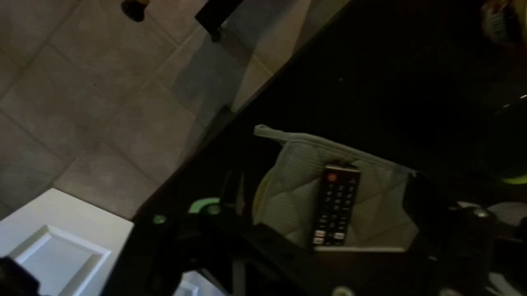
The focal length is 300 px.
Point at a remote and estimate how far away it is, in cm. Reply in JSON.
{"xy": [341, 175], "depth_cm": 34.2}
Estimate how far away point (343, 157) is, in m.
0.36
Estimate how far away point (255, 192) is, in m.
0.38
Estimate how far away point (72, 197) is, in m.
1.15
